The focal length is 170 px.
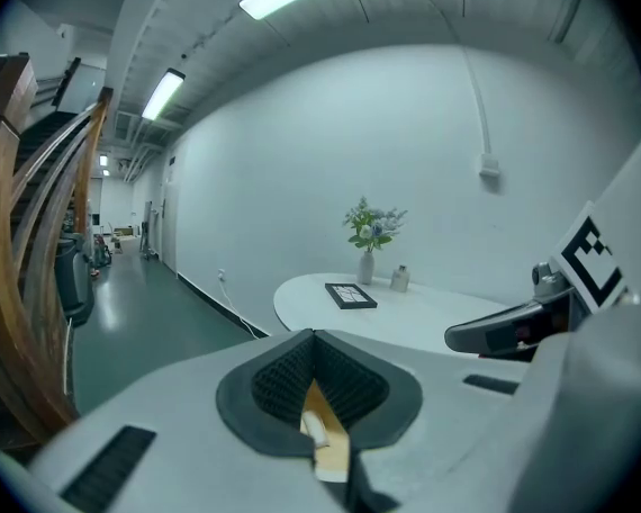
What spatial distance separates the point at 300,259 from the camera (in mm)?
990

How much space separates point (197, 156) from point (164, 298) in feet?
5.439

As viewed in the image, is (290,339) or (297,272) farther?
(297,272)

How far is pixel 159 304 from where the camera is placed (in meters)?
1.278

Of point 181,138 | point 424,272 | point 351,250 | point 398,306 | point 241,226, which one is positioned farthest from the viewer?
point 181,138

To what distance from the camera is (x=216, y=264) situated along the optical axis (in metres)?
1.407

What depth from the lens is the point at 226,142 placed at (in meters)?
1.249

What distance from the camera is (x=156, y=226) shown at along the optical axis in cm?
232.6

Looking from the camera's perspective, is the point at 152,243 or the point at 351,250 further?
the point at 152,243

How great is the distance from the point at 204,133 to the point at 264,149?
1232 millimetres

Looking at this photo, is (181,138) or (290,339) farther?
(181,138)

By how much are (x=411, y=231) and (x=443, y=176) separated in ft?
0.974

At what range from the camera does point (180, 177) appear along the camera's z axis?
5.772 ft

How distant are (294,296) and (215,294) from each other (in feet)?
4.560

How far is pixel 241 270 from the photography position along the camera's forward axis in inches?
49.02

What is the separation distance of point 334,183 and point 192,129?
2.353 m

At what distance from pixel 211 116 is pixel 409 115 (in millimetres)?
2063

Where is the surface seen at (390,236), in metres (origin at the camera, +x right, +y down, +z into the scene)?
(0.234, -0.064, 0.545)

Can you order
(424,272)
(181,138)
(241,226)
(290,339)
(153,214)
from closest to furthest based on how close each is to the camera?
(290,339)
(424,272)
(241,226)
(181,138)
(153,214)

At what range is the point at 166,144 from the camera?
2.134m

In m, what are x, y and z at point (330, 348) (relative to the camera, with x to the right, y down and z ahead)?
(0.006, 0.052, 0.090)

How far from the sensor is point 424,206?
2.251ft

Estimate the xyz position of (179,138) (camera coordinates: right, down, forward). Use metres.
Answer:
(-2.209, -1.849, 1.826)
